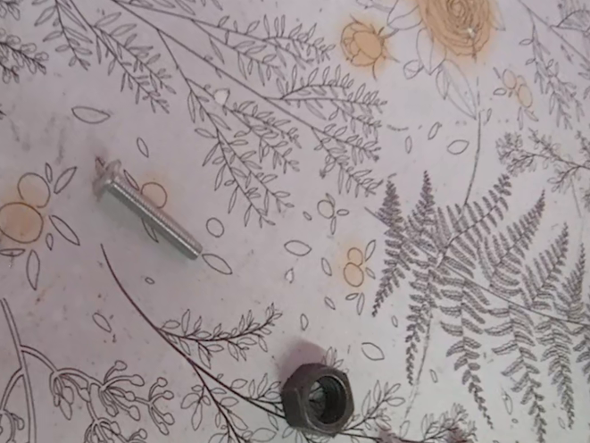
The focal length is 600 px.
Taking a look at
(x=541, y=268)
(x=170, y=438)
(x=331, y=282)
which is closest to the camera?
(x=170, y=438)

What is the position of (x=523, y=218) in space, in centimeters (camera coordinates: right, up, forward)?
(9.3, -0.2, 27.5)

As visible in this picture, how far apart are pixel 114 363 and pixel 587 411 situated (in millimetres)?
208

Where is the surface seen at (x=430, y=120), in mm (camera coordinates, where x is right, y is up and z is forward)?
(51, 35, 259)

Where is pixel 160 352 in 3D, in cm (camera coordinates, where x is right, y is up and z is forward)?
(-4.2, -3.8, 17.7)

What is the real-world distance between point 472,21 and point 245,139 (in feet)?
0.41

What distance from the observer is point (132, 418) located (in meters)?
0.17

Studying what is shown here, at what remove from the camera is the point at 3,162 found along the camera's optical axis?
166mm

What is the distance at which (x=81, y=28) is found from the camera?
18.8cm

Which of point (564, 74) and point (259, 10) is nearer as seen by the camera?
point (259, 10)

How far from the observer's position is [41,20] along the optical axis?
0.18 meters

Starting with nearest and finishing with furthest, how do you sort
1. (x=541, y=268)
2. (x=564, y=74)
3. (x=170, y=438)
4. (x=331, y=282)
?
1. (x=170, y=438)
2. (x=331, y=282)
3. (x=541, y=268)
4. (x=564, y=74)

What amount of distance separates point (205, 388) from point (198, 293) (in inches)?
1.12

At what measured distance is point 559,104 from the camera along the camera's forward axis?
30.3 cm

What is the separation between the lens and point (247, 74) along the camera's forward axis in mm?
217

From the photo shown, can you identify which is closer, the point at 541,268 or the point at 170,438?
the point at 170,438

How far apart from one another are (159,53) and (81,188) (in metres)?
0.05

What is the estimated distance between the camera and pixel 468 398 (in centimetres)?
23.7

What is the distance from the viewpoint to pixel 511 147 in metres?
0.28

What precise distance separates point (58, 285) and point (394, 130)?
0.463 feet

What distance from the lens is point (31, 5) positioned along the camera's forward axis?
18.2cm

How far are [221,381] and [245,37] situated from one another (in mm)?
112
